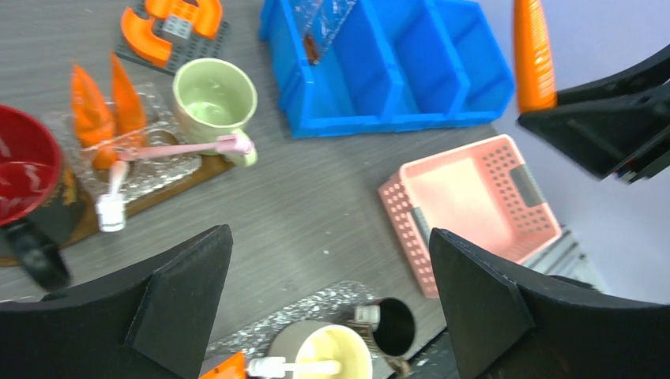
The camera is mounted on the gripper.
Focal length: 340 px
<question>How far off is the red mug at 24,169 from whoever took this picture?</question>
<answer>about 33.7 centimeters</answer>
<question>Which of the pink toothbrush at 182,147 and the pink tray at 474,198 is at the greater distance from the camera?</question>
<answer>the pink tray</answer>
<question>How far away from the viewer does point 506,197 sit?</question>
<answer>about 66.5 centimeters</answer>
<question>Could you tell me how far apart the pink tray at 474,198 and the red mug at 24,169 really are?</question>
<answer>about 66.3 centimeters</answer>
<question>For this image, determine the depth of point 352,175.</question>
<answer>about 55.8 centimeters</answer>
<question>Measure the pink toothbrush at 182,147 to point 386,63, straight line.</question>
<answer>about 32.8 centimeters</answer>
<question>How much further away from here is point 313,206 than point 227,244?</question>
<answer>about 36.2 centimeters</answer>
<question>How much farther away does point 386,63 sit than point 250,278?</question>
<answer>about 8.1 centimeters</answer>
